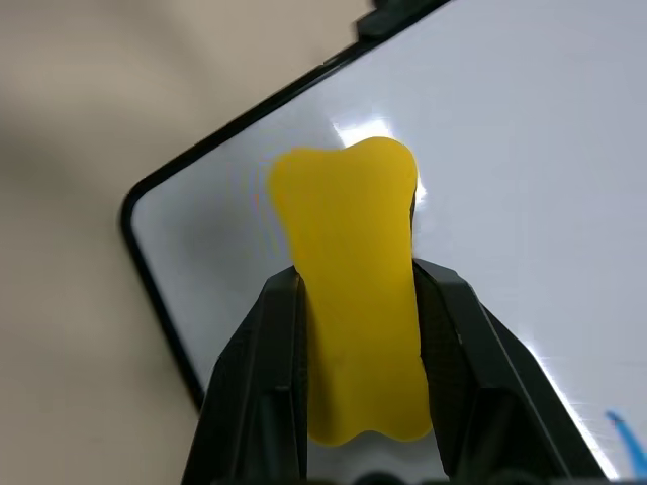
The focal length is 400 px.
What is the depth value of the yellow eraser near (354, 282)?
87 millimeters

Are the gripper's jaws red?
No, the gripper's jaws are black.

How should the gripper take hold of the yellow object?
Close the jaws gently on its narrower middle, one on each long side.

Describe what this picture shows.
A yellow object with rounded, bone-like ends is between the black jaws of a gripper, above a shiny white board with a black edge on a beige surface.

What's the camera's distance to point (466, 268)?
103 millimeters

